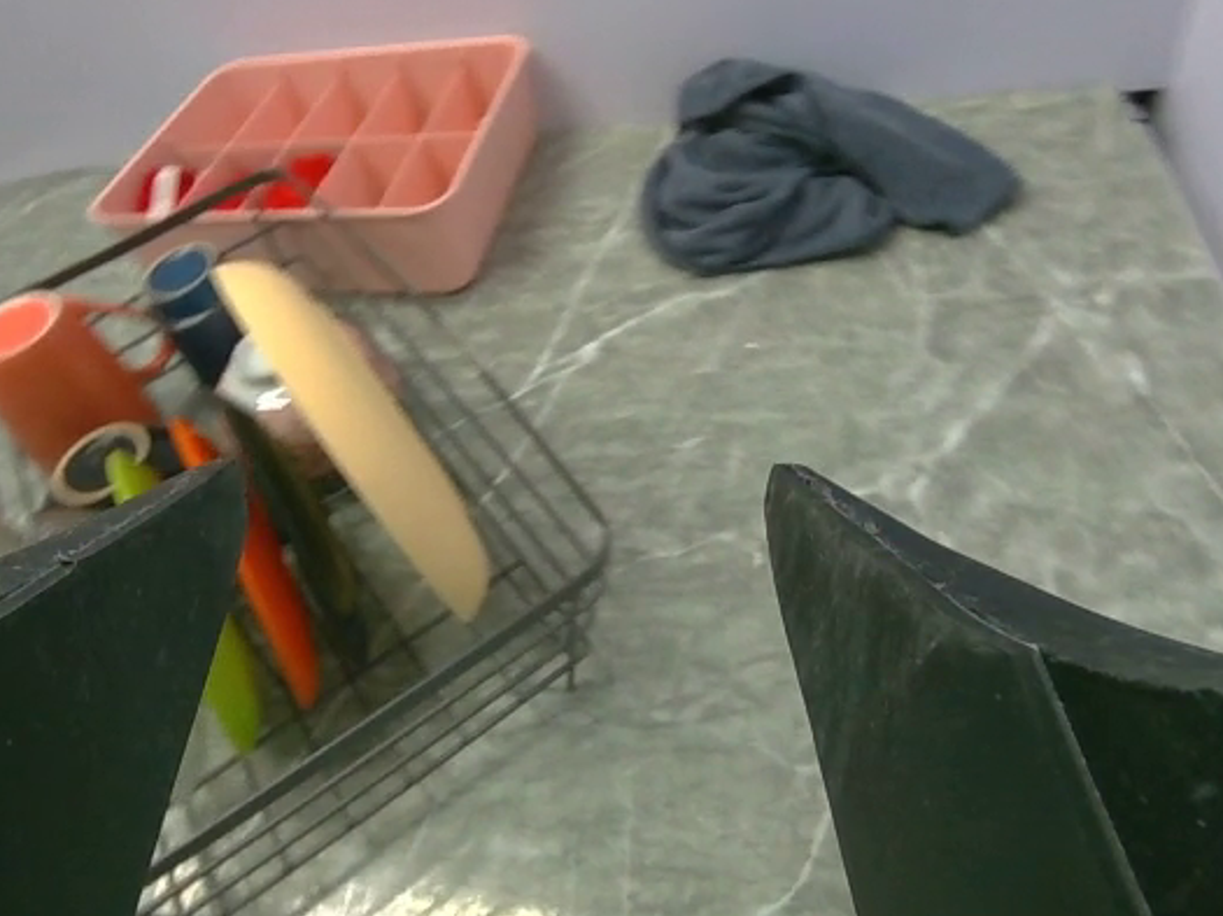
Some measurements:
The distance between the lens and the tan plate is 35 cm.
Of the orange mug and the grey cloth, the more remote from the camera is the grey cloth.
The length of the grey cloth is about 22 cm.
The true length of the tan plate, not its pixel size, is 18 cm.
